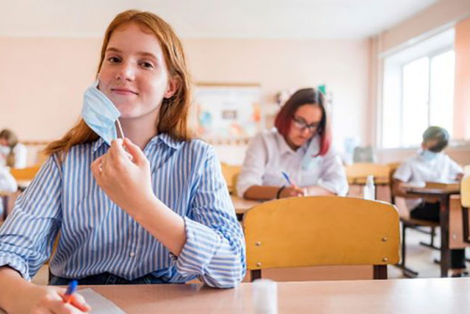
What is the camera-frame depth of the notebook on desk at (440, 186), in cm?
269.5
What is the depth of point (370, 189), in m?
1.860
